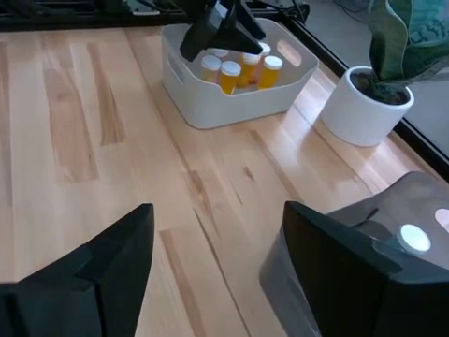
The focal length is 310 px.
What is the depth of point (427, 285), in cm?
5.0
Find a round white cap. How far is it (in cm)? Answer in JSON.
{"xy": [413, 239], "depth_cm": 26.6}
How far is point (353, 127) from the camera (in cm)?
42.1
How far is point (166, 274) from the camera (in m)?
0.281
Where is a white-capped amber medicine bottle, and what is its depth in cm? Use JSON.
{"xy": [274, 64], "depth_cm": 42.5}
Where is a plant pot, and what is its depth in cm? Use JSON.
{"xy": [361, 120], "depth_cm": 41.0}
